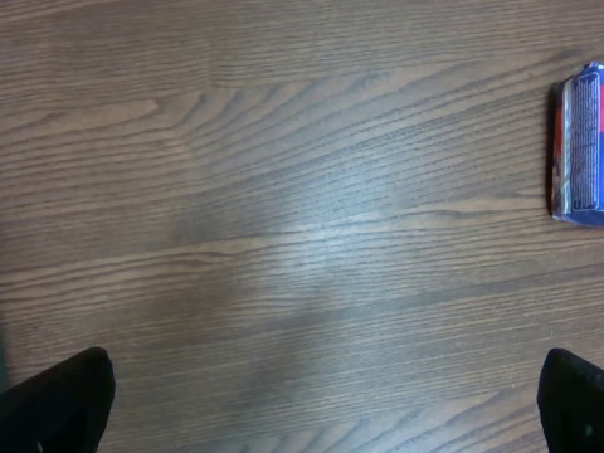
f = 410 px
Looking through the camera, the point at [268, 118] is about 34.4 cm away.
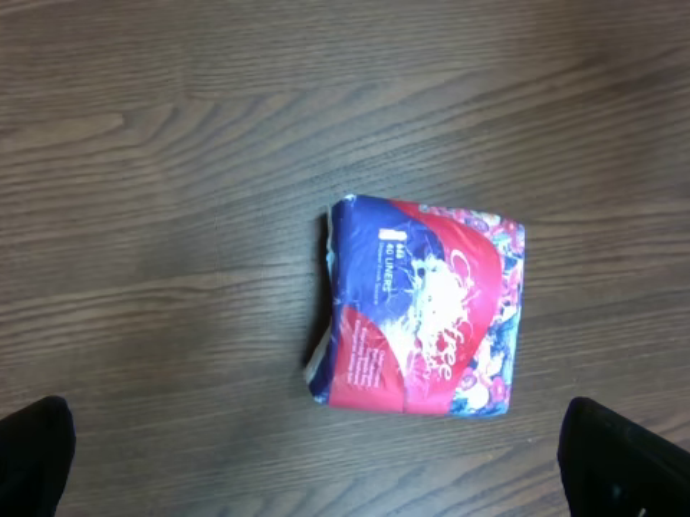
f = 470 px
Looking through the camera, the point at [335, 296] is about 28.8 cm away.
